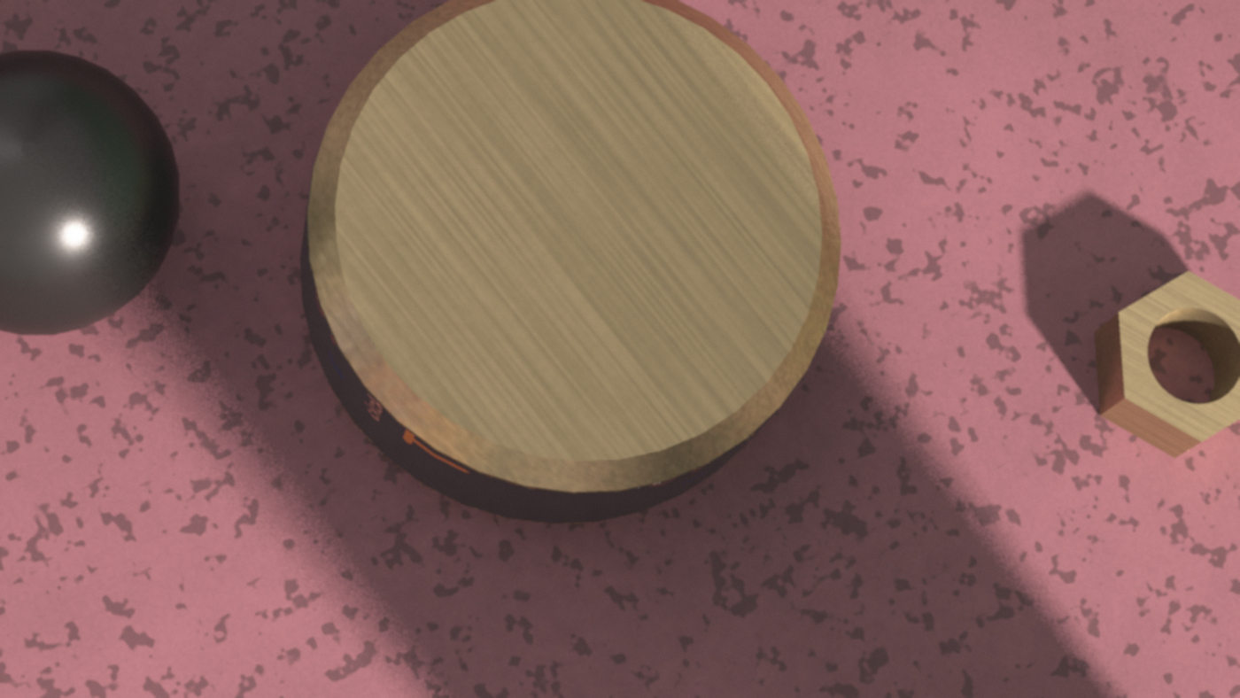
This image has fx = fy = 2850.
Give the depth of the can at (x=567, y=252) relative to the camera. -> That's 445 millimetres.
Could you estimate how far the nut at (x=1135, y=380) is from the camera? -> Around 477 millimetres.
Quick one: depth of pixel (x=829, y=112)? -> Estimated at 495 millimetres.
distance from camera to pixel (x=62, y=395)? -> Maybe 463 millimetres.
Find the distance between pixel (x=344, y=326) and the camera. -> The camera is 439 millimetres from pixel (x=344, y=326).
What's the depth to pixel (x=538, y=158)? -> I'd say 448 millimetres.
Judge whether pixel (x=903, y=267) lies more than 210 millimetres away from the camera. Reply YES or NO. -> YES
